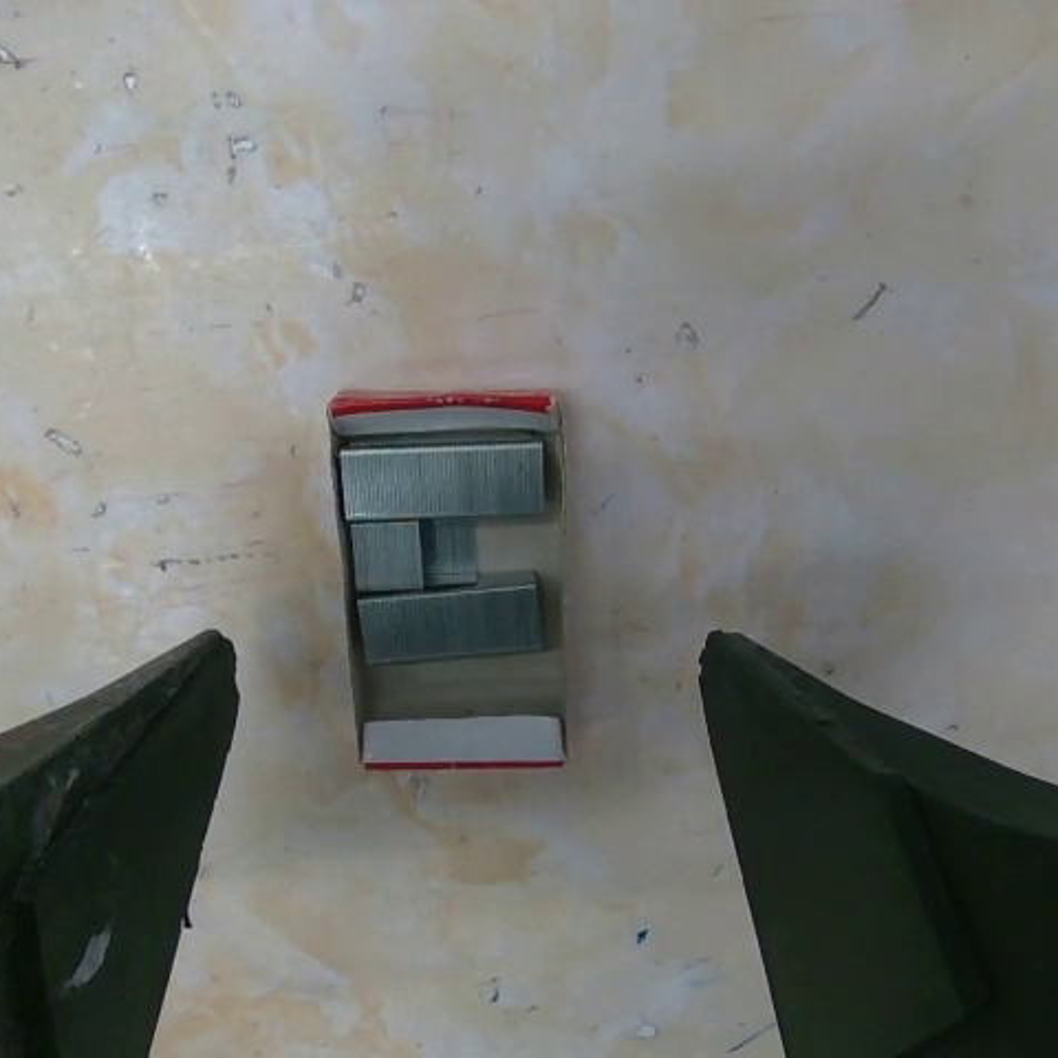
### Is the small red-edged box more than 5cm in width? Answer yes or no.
no

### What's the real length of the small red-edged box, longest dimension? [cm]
7.1

